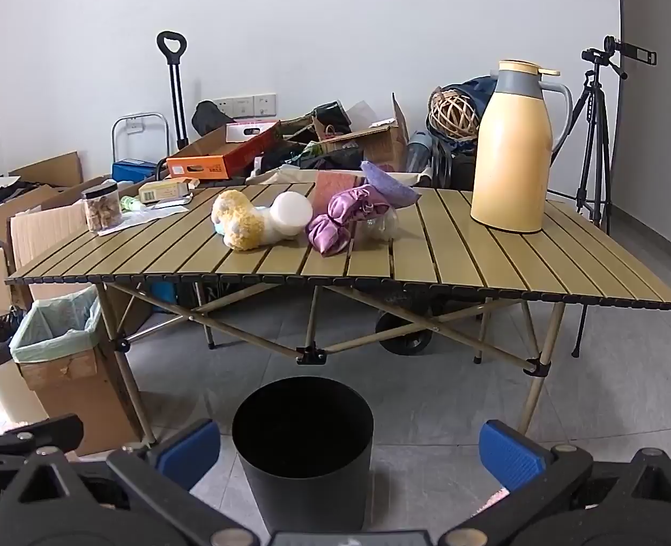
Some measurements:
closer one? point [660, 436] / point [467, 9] Point [660, 436] and point [467, 9] differ in depth, and the closer of them is point [660, 436].
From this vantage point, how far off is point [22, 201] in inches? The estimated depth of point [22, 201] from the camera is 52.2in.
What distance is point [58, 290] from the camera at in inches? Looking through the camera, point [58, 290] is about 44.0in away.
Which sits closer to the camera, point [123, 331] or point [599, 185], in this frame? Comparing point [123, 331] with point [599, 185], the nearer to the camera is point [123, 331].
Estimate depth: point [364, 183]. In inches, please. Judging by eye, point [364, 183] is 23.5in from the camera.
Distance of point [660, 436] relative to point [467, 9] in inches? In the real scene, point [467, 9] and point [660, 436] are separated by 61.3in, point to point.
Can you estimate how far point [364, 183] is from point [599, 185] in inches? The distance separating point [599, 185] and point [364, 183] is roughly 36.0in.
